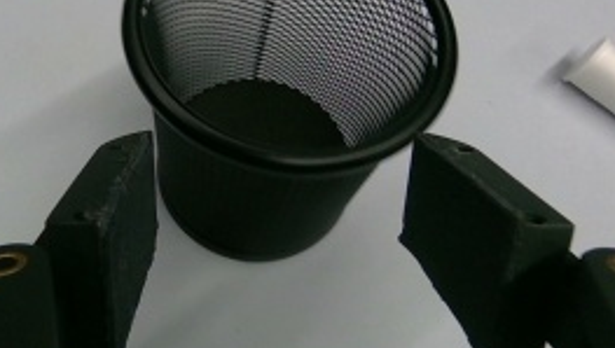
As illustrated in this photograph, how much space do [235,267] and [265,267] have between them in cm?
1.2

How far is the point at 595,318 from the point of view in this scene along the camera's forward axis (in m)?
0.067

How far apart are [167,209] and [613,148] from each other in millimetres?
215

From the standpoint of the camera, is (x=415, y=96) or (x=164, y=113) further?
(x=415, y=96)

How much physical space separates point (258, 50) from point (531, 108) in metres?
0.145

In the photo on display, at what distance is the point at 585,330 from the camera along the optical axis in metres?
0.070

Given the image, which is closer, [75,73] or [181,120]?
[181,120]

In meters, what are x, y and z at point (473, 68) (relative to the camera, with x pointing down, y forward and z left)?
(-0.055, 0.271, -0.084)

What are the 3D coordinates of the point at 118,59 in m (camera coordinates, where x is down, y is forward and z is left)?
(-0.056, 0.234, 0.092)

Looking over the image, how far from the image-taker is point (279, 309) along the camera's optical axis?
20.4 centimetres

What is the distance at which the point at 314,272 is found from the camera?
21.3 centimetres

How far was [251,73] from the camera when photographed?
223 mm

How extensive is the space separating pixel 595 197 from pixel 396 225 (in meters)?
0.097

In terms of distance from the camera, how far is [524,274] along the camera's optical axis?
0.253 feet

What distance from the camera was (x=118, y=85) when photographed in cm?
22.9

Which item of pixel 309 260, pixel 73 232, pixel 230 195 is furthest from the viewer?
pixel 309 260

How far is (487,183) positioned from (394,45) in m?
0.098

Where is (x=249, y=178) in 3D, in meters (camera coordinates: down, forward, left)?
(0.001, 0.135, 0.016)

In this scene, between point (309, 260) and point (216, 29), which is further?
point (309, 260)

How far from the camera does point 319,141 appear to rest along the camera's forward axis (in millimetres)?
224

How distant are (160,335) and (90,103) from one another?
0.355 feet

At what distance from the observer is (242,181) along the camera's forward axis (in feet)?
0.453

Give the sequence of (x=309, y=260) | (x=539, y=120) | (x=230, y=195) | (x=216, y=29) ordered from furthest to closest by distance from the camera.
(x=539, y=120), (x=309, y=260), (x=216, y=29), (x=230, y=195)
